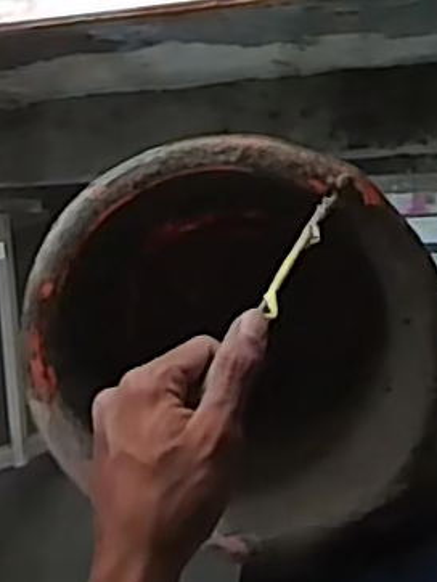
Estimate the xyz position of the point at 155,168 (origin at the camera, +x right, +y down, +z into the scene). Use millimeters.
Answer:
(-44, -86, 662)

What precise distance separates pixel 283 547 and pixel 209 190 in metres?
0.30

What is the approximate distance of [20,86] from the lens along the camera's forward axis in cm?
246.4

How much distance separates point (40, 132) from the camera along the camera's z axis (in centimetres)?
266.8

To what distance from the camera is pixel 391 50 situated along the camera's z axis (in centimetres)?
241.6

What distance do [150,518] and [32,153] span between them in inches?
92.95

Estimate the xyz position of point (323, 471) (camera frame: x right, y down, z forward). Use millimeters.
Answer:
(78, 131, 714)

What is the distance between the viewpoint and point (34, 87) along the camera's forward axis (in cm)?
248.4

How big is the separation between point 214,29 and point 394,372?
134.1 cm

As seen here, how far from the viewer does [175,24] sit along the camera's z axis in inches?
75.20

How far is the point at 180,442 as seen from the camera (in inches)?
17.52

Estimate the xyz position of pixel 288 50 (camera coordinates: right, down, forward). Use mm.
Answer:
(172, -594, 2304)

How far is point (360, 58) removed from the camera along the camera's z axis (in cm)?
245.5

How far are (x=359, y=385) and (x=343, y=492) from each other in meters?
0.09

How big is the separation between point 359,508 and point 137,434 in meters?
0.27

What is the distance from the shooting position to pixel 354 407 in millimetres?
730

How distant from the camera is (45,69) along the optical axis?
236.1cm

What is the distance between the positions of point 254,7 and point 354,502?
1.29 m
